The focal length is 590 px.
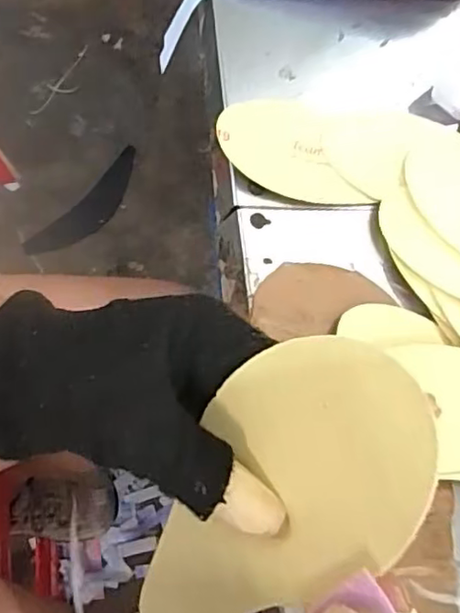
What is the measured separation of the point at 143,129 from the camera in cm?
112.4

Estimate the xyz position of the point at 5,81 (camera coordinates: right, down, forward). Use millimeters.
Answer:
(-456, -460, 1094)

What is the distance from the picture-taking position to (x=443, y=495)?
35.5 centimetres

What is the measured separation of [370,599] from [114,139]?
1.068 meters

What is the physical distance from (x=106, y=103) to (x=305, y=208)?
34.44 inches

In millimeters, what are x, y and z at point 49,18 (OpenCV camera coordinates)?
(-388, -618, 1154)

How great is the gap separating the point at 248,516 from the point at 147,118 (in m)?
1.048

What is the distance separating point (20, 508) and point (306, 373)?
573 millimetres

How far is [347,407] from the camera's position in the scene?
17.8cm

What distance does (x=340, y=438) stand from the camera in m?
0.181

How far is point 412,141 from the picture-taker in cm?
40.7

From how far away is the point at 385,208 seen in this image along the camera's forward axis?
39.0 cm

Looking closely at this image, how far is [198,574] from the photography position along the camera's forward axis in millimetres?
241

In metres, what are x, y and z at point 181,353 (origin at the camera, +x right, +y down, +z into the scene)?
(-0.018, 0.015, 0.206)

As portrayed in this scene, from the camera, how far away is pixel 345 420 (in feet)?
0.587

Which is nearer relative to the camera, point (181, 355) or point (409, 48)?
point (181, 355)

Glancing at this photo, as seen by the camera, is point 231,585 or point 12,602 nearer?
point 231,585

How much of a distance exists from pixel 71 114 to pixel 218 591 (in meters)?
1.058

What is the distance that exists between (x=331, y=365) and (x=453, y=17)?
1.223 ft

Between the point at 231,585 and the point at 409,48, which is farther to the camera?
the point at 409,48

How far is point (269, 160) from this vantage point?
37.6 centimetres
